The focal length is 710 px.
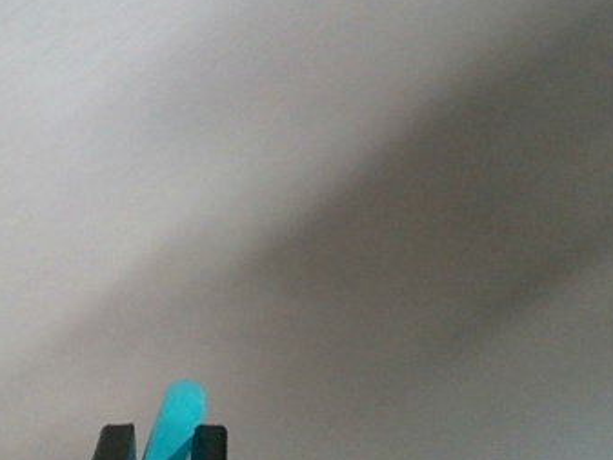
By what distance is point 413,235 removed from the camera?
256mm

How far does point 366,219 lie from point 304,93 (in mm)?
49

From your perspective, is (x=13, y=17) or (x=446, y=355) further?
(x=446, y=355)

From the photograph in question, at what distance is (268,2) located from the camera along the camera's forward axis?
0.752 ft

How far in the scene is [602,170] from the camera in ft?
0.831

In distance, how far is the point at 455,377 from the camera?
10.72 inches

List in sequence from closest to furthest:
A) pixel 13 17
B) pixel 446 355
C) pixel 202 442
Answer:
pixel 202 442, pixel 13 17, pixel 446 355

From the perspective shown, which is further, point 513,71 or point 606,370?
point 606,370

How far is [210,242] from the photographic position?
0.251 m

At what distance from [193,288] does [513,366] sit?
0.120m

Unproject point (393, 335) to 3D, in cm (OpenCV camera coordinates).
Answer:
(3.1, 3.8, 26.6)

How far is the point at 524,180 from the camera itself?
0.829 feet

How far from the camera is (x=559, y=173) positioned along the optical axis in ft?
0.830

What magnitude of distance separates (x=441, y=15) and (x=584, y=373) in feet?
0.461

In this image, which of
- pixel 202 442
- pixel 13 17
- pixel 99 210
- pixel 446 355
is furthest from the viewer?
pixel 446 355

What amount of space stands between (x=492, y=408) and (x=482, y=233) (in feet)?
0.224

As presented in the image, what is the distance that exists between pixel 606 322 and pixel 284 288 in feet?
0.379

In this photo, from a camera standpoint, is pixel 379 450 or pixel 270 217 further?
pixel 379 450

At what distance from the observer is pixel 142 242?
0.818ft

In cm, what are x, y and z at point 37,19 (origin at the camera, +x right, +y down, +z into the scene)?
(-9.0, -7.1, 22.5)

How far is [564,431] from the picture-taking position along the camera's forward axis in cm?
28.1

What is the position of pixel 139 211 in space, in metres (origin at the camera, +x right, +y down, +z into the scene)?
(-0.060, -0.006, 0.246)

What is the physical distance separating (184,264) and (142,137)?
1.91 inches
